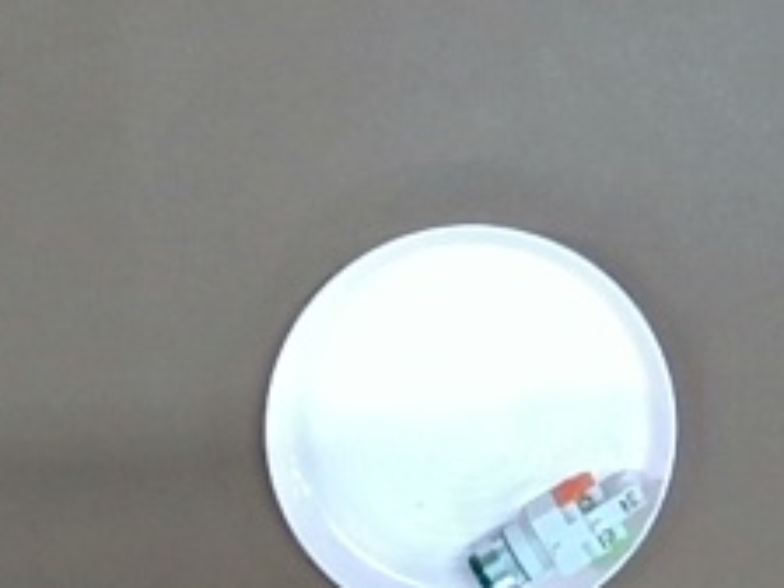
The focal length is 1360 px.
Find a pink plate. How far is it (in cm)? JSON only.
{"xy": [397, 421], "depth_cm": 62.2}
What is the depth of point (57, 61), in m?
0.602
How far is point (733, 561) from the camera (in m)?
0.632
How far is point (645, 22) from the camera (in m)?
0.591
